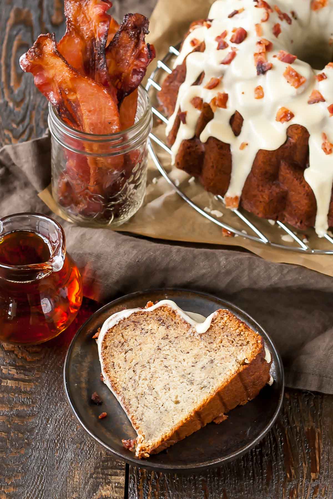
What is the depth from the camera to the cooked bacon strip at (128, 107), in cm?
76.8
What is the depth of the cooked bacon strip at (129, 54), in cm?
74.8
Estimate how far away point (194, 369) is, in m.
0.72
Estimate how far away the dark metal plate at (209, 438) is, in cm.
70.5
